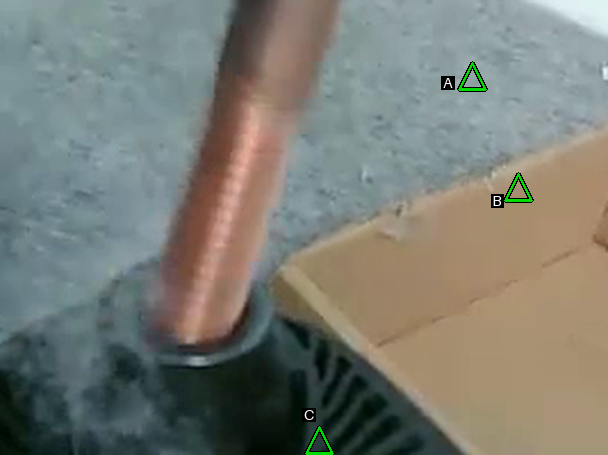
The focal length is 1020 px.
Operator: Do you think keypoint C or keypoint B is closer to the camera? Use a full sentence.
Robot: Out of keypoint C and keypoint B, closest to the camera is keypoint C.
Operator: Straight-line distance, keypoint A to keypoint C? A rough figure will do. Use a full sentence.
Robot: The direct distance between keypoint A and keypoint C works out to 13 inches.
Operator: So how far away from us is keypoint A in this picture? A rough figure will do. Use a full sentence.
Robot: Along the camera's viewing axis, keypoint A is 17 inches out.
